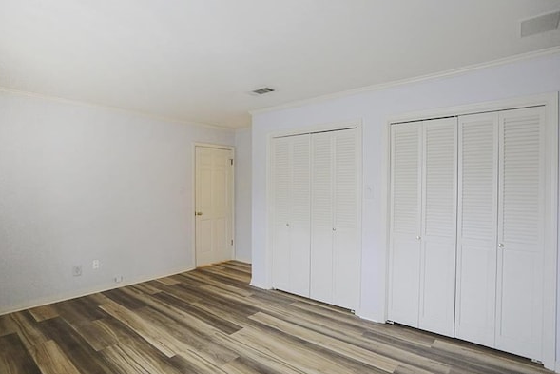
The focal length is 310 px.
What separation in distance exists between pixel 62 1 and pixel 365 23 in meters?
1.81

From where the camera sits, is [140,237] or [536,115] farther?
[140,237]

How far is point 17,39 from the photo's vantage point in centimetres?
215

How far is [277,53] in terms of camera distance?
7.97ft

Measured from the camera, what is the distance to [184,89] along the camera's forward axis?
331cm

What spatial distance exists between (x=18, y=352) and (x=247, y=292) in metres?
2.37

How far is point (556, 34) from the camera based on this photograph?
216 centimetres

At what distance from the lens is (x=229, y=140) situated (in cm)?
570

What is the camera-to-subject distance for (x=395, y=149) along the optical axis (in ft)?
10.4

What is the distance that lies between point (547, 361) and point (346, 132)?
260cm

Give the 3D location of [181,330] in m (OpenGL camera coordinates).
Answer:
(-0.98, -1.41, -2.97)

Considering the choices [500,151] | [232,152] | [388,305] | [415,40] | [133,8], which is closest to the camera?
[133,8]

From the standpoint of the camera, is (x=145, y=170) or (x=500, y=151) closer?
(x=500, y=151)

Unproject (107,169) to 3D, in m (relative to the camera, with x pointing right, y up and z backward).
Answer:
(-2.33, 0.23, -4.06)

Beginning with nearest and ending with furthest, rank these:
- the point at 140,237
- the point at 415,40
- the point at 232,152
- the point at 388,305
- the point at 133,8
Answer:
the point at 133,8, the point at 415,40, the point at 388,305, the point at 140,237, the point at 232,152

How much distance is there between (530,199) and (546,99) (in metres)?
0.79

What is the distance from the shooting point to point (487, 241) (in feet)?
8.93

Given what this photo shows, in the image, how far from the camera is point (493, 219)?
2.69 metres

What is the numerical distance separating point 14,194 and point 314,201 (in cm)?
340

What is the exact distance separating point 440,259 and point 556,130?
137 cm

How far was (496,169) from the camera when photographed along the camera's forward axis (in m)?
2.67

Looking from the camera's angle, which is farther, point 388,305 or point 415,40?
point 388,305

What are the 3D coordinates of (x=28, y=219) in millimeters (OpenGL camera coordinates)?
(-2866, -367, -3383)
